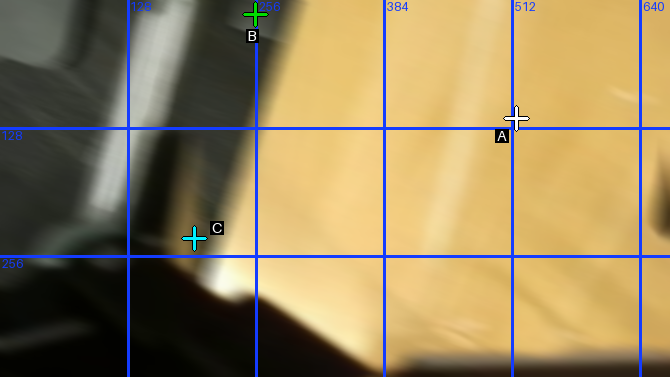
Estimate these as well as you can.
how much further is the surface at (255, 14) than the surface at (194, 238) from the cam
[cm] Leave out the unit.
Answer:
102.1
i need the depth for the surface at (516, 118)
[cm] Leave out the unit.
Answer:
27.8
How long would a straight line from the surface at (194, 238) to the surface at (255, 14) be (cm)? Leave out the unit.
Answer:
105.4
